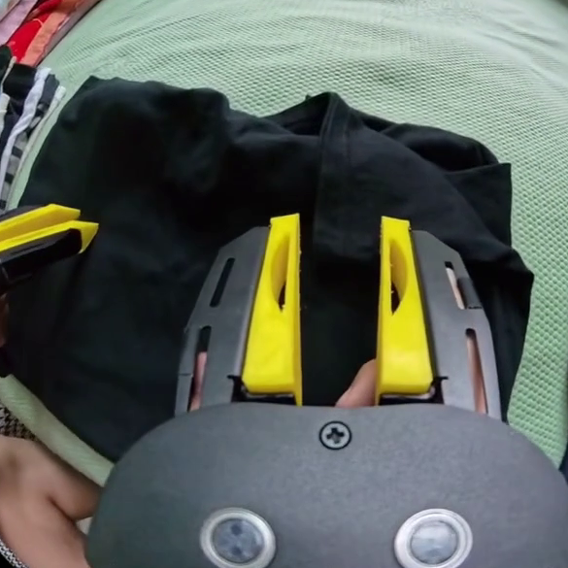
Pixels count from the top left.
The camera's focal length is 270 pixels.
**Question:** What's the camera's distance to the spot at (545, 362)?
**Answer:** It's 181 mm away.

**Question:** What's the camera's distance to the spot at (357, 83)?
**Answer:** It's 261 mm away.

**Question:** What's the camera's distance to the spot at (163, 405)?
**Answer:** It's 230 mm away.

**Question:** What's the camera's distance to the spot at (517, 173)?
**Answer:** It's 211 mm away.

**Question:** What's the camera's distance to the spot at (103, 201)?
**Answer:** It's 249 mm away.

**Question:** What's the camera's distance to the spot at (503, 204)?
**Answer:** It's 194 mm away.

